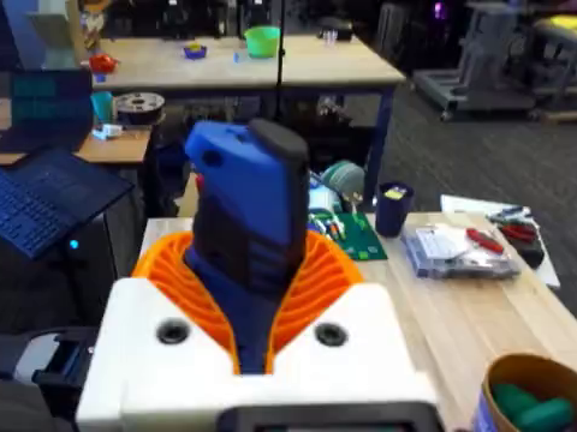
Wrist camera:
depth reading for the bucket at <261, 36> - 8.0 ft
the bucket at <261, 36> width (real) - 0.6 ft
